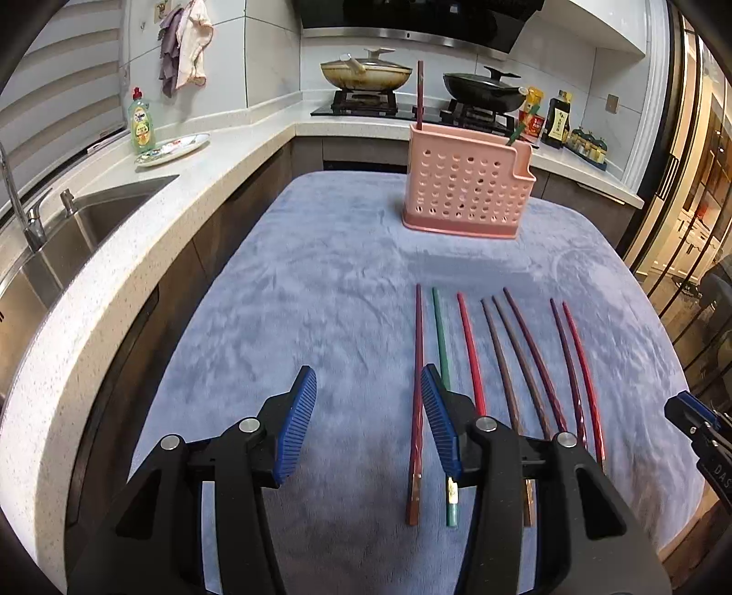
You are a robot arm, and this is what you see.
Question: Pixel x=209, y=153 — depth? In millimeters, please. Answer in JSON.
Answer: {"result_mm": 465}

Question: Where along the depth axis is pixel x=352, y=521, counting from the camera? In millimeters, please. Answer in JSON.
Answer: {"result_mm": 148}

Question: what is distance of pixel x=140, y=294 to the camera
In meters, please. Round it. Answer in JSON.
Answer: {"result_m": 0.22}

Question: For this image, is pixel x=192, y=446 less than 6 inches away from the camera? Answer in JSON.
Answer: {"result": true}

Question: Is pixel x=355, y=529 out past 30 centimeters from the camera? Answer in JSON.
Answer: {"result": false}

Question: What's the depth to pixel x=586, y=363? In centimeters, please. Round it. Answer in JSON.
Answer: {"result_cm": 23}

